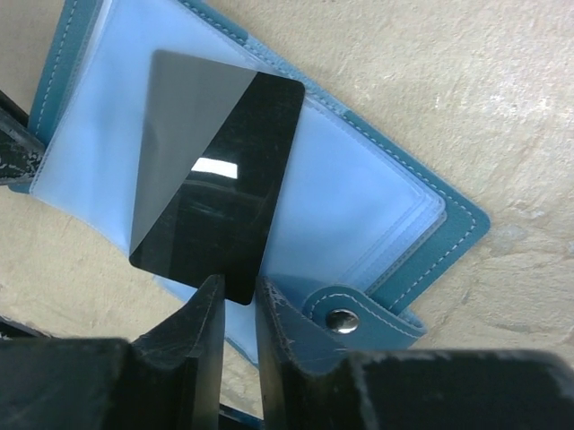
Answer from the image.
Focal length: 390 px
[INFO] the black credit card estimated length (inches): 3.3
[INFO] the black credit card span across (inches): 2.1
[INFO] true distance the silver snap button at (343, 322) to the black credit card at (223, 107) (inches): 3.3
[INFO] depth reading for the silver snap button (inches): 5.1
